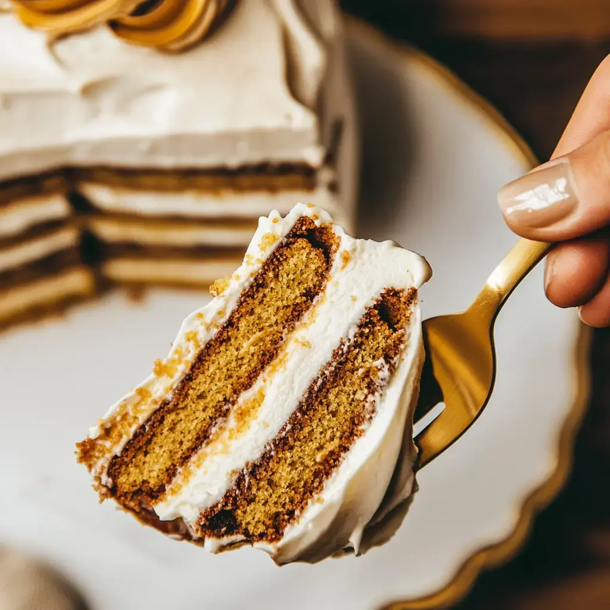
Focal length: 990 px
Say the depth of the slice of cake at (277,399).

18.0 centimetres.

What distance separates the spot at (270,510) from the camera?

18.0 centimetres.

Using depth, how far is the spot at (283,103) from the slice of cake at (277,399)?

7.3 centimetres.

